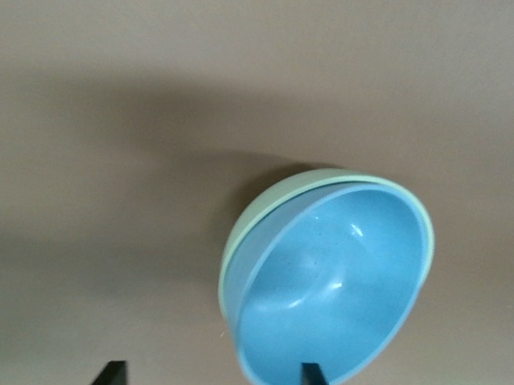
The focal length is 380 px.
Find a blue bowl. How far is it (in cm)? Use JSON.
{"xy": [335, 289], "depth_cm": 26.9}
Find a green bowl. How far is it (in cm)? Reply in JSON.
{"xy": [244, 232], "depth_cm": 21.8}
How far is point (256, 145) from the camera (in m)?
0.238
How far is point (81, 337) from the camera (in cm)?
29.1
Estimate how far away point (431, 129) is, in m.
0.257
